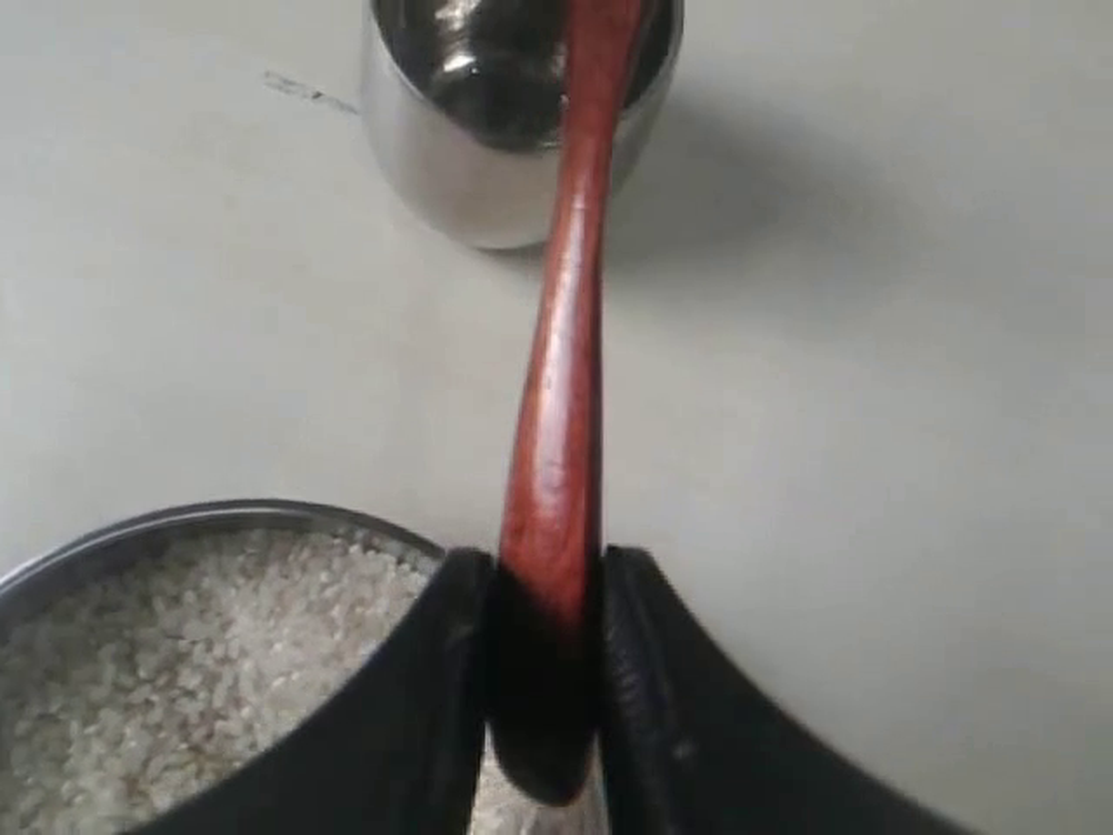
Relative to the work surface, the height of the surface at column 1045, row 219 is 0.0 centimetres.
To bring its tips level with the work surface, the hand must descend 11.6 centimetres.
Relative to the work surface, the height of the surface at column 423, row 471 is 0.0 centimetres.
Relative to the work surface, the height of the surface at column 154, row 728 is 3.8 centimetres.
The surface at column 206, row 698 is 3.5 centimetres above the work surface.
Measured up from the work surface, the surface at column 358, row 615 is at 4.2 centimetres.
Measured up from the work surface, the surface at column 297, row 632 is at 4.2 centimetres.
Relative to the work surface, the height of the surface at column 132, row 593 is 4.3 centimetres.
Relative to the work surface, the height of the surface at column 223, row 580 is 4.4 centimetres.
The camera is 23.8 centimetres above the work surface.
